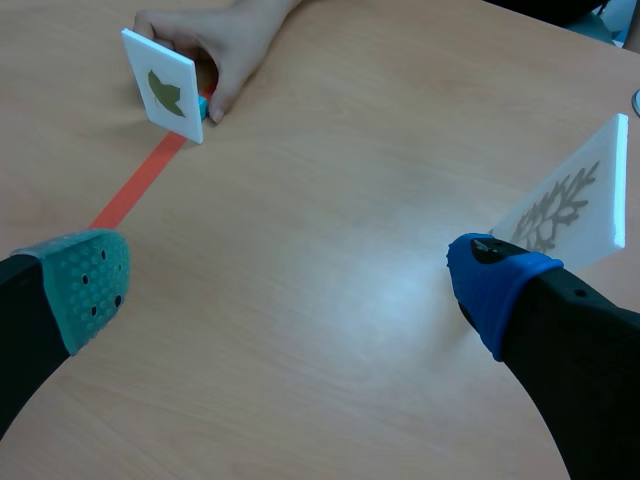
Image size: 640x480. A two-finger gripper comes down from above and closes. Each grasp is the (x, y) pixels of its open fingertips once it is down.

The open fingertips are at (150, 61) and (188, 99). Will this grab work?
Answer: No

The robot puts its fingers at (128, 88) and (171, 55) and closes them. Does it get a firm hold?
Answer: Yes

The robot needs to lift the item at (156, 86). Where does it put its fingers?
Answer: [[123, 59], [206, 99]]

